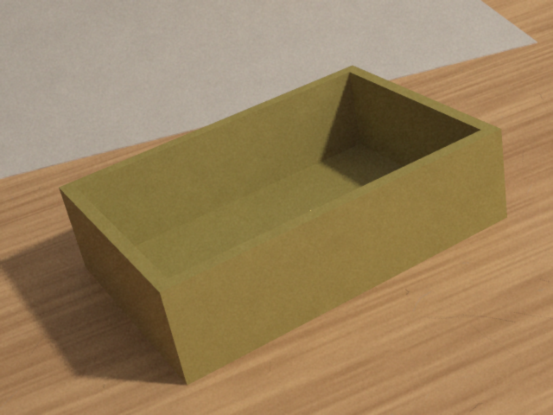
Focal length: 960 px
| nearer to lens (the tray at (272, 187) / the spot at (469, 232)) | spot at (469, 232) |
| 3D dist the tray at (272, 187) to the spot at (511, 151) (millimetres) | 113 |
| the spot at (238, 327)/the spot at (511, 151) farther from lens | spot at (511, 151) |
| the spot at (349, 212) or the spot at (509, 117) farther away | spot at (509, 117) |
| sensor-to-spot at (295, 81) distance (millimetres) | 564 |
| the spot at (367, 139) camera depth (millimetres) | 469 |
